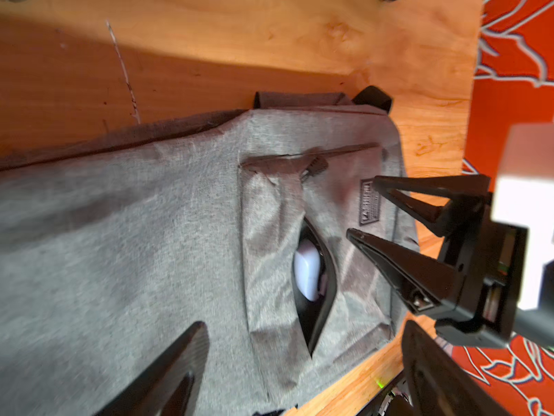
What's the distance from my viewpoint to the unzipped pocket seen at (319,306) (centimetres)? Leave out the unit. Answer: 22.3
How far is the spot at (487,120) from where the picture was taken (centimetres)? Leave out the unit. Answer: 46.8
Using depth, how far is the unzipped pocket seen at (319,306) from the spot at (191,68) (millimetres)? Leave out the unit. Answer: 221
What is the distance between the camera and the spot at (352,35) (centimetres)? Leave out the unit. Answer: 25.7
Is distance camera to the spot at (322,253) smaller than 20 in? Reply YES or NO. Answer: YES
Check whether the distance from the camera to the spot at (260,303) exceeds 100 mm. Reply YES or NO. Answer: YES
